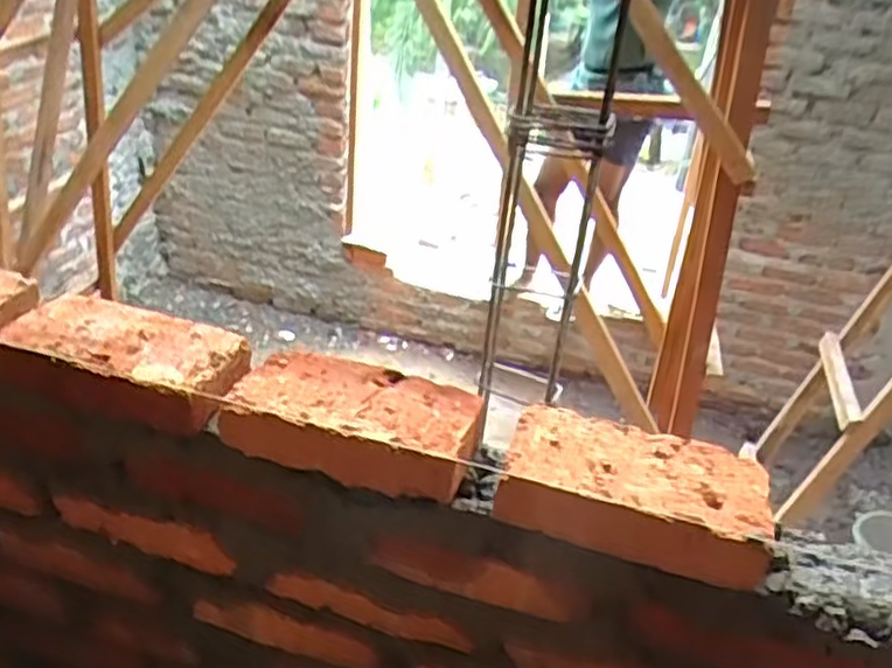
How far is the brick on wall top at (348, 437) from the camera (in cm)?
64.2
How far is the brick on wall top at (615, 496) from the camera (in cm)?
60.4
